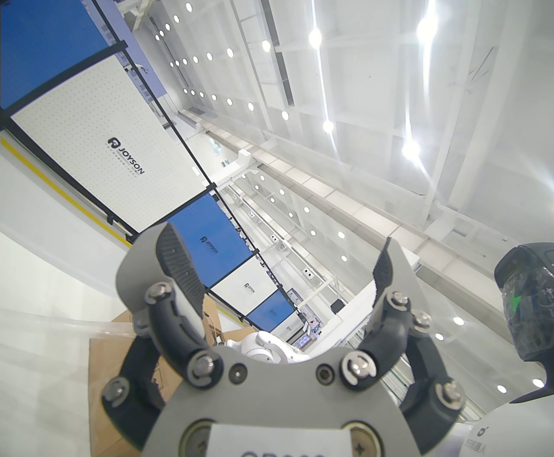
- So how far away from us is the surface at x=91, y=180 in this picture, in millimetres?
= 1850
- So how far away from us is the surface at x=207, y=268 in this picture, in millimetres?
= 3193
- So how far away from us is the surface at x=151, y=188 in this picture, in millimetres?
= 2192
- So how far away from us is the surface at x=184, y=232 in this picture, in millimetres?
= 2675
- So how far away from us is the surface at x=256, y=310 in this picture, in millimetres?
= 4506
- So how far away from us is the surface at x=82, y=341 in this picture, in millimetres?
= 397
